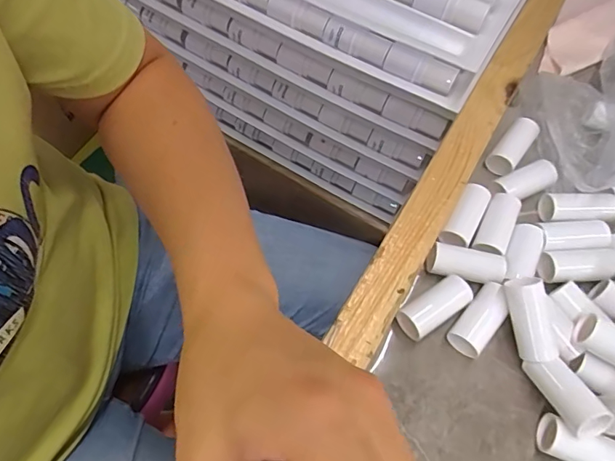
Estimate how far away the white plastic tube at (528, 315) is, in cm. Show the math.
Edges: (523, 279), (540, 363)
Actual span: about 5.0 cm
Span in pixels = sqrt((540 - 523)^2 + (363 - 279)^2) = 86 px
Focal length: about 450 px
Depth = focal length * actual span / span in pixels = 450 * 5.0 / 86 = 26.2 cm
